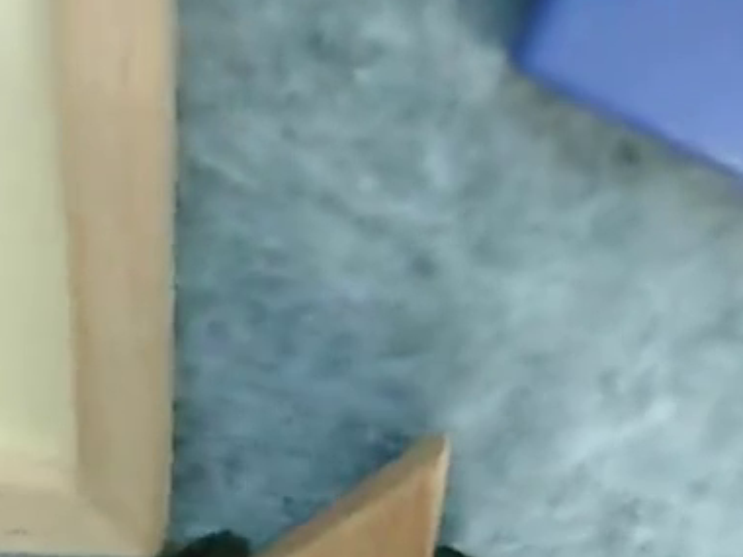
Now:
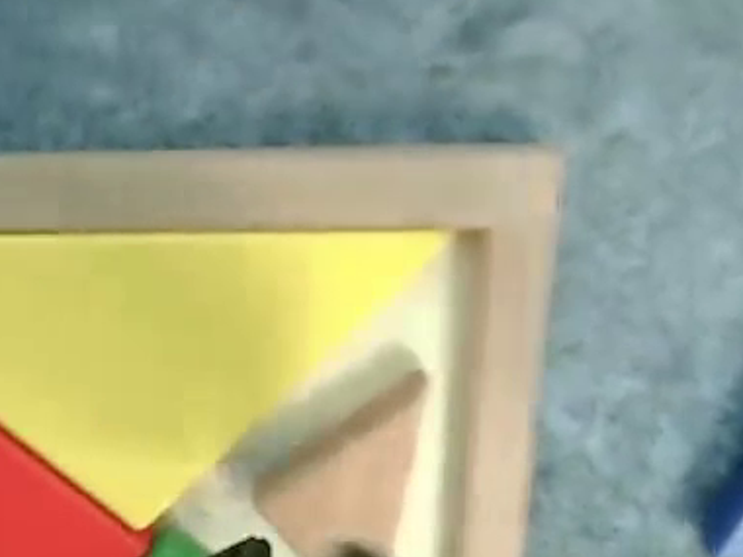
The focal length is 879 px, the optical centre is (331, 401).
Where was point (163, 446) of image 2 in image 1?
out of view
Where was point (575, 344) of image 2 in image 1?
out of view
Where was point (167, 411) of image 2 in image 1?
out of view
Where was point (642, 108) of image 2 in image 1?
out of view
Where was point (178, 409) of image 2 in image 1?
out of view
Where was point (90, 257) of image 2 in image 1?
out of view
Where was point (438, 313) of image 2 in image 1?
out of view
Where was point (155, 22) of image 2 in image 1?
out of view
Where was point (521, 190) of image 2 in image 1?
out of view
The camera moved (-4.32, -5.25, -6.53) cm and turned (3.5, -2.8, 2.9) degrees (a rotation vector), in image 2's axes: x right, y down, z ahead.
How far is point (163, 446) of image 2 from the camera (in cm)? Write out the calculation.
Same point in image 1: out of view, so can't triangulate
Estimated depth ≈ 13.7 cm
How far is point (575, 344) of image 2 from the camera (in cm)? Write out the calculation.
Same point in image 1: out of view, so can't triangulate
Estimated depth ≈ 14.0 cm
